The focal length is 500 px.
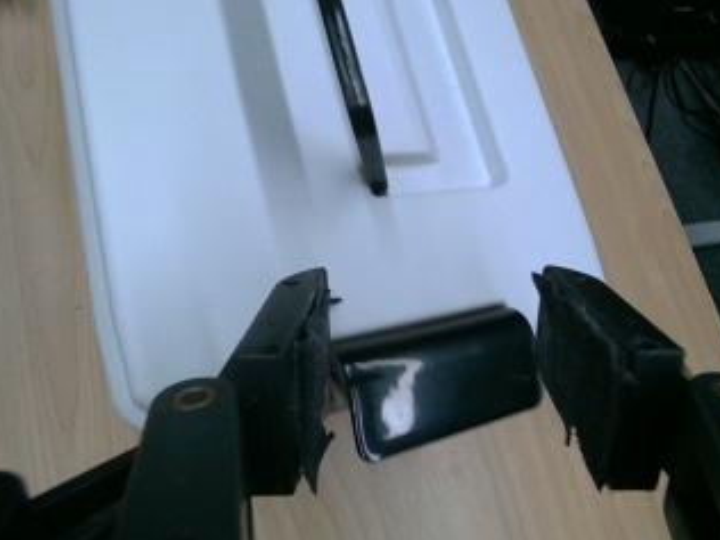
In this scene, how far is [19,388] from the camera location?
24.7 centimetres

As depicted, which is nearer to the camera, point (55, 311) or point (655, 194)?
point (55, 311)

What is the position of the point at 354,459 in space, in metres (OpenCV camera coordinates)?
(-0.003, 0.109, 0.285)

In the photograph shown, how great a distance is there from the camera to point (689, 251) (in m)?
0.414

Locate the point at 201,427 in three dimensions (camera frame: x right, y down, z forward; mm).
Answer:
(-19, 19, 63)

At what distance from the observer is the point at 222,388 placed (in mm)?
70

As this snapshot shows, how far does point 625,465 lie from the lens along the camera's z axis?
2.86 inches

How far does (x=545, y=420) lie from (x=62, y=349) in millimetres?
291

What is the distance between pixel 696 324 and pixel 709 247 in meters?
1.168

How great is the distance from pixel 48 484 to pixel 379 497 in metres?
0.165

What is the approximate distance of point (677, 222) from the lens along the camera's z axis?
16.51 inches

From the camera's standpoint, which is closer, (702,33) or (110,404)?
(110,404)

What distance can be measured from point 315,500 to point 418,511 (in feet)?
0.203

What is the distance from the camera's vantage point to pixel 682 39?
4.367 feet

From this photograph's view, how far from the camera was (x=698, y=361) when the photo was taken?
0.385 meters

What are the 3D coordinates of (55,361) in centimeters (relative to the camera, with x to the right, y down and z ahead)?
(-15.0, 4.5, 25.5)

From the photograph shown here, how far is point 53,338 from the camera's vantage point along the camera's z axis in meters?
0.257

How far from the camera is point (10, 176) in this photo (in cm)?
27.2

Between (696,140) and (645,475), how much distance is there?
168.1 centimetres

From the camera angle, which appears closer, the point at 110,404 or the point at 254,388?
the point at 254,388

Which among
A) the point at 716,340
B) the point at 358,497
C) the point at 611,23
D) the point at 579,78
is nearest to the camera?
the point at 358,497

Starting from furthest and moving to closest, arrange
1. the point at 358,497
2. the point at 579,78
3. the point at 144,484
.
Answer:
the point at 579,78, the point at 358,497, the point at 144,484

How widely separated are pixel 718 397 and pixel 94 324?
273mm
